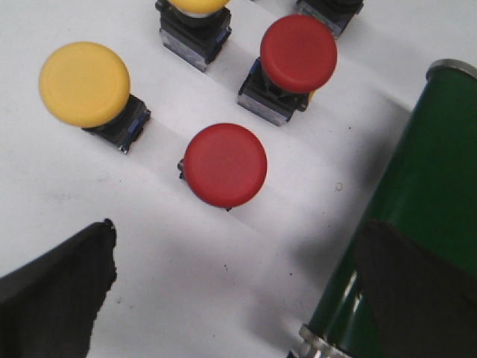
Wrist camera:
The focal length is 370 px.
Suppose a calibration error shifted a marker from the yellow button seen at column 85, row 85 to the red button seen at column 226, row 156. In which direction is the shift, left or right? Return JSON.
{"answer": "right"}
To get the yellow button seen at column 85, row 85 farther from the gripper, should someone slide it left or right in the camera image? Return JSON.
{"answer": "left"}
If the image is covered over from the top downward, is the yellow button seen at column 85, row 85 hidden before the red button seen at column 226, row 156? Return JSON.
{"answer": "yes"}
